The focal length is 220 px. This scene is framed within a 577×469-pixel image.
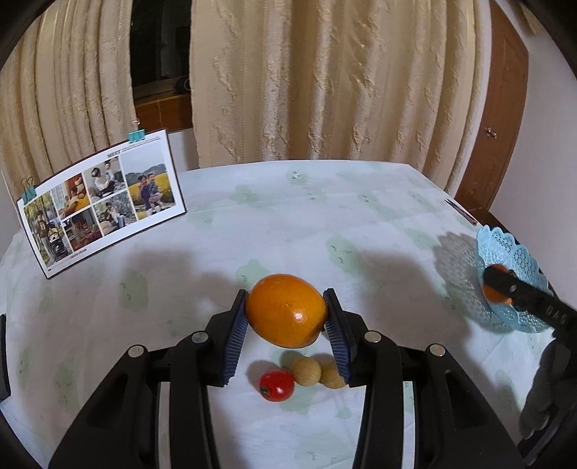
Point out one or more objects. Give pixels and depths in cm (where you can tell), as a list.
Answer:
- basket (511, 253)
- photo card (101, 202): 24.4 cm
- tomato (276, 384): 14.4 cm
- table (289, 223): 32.8 cm

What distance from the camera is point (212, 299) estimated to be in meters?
0.226

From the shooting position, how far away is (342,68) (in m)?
0.532

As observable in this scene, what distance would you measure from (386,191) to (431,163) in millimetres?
651

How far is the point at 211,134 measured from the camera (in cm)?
56.8

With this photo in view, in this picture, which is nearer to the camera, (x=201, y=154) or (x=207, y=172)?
(x=207, y=172)

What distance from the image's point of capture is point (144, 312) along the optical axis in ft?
0.661

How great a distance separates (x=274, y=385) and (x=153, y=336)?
0.446 ft

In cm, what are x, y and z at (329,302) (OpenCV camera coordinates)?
(2.1, 3.2, 10.5)

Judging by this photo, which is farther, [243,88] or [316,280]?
[243,88]

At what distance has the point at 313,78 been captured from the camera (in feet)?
1.573

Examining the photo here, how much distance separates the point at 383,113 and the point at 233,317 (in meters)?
0.883

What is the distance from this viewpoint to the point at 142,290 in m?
0.222

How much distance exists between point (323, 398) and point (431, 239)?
0.301 metres

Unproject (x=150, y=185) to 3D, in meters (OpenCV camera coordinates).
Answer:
(-0.207, -0.080, 0.288)

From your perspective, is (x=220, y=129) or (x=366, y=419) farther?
(x=220, y=129)

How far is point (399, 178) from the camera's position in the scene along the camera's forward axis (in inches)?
19.00

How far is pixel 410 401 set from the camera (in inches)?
5.57
